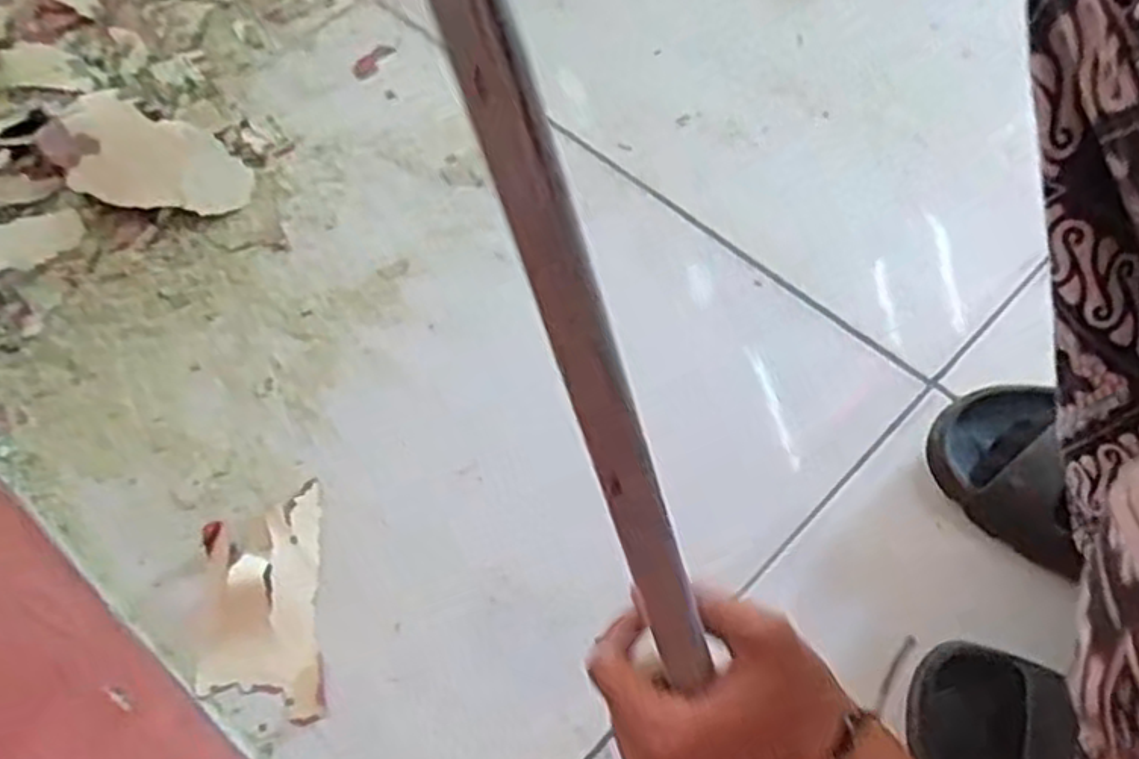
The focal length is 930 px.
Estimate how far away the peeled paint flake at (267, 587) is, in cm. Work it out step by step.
Edges: (304, 481), (308, 725)
Actual span ≈ 14.9 cm
Span in the image = √((308 − 304)² + (725 − 481)²) = 244 px
Distance from the camera = focal length × actual span / span in the image = 930 × 14.9 / 244 = 56.8 cm
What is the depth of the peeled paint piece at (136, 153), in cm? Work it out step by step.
Edges: (54, 126), (247, 205)
Actual span ≈ 15.6 cm
Span in the image = √((247 − 54)² + (205 − 126)²) = 209 px
Distance from the camera = focal length × actual span / span in the image = 930 × 15.6 / 209 = 69.4 cm
